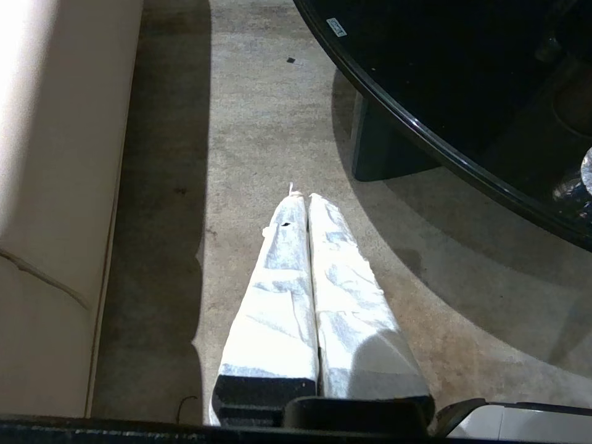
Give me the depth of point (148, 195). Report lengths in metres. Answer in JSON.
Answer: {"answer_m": 0.763}
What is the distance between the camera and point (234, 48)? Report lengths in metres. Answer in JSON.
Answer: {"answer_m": 0.958}
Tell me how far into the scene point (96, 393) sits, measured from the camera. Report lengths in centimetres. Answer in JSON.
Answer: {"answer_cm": 60.3}
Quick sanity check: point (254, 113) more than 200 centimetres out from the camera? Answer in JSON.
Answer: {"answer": false}
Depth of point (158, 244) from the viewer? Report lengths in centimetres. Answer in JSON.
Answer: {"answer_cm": 72.2}
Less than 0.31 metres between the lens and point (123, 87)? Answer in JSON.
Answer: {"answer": false}
